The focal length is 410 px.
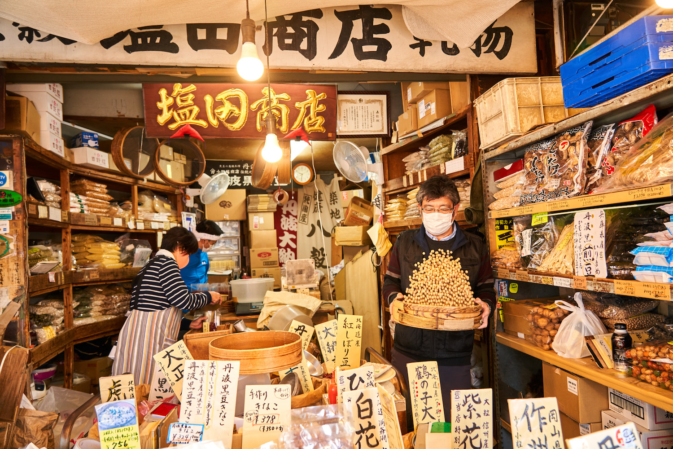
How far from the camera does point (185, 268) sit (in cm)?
473

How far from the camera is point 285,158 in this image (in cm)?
394

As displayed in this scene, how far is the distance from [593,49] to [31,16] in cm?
301

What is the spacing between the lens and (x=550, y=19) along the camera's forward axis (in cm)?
327

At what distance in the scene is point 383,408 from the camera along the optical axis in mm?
1366

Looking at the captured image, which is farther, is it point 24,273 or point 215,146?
point 215,146

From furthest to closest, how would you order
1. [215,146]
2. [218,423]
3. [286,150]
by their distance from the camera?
[215,146] → [286,150] → [218,423]

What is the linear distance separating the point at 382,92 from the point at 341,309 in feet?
7.37

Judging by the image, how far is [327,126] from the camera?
369cm

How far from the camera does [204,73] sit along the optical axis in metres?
3.24

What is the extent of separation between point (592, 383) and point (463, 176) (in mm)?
1990

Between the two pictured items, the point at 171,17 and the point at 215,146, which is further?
the point at 215,146

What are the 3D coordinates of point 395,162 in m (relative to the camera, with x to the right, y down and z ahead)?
(0.64, -0.67, 4.48)

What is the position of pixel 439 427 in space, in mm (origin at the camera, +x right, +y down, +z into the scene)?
(323, 636, 1284)

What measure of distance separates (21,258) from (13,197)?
1.42 ft

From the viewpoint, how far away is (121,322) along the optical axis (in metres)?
4.45

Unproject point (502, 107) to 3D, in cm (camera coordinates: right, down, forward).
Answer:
(102, -72, 252)

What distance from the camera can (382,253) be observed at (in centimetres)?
416

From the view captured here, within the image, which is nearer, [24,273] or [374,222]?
[24,273]

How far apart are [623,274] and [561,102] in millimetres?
1235

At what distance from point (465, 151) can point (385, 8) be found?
1203mm

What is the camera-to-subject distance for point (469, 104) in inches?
120

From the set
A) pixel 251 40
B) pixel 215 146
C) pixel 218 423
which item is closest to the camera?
pixel 218 423
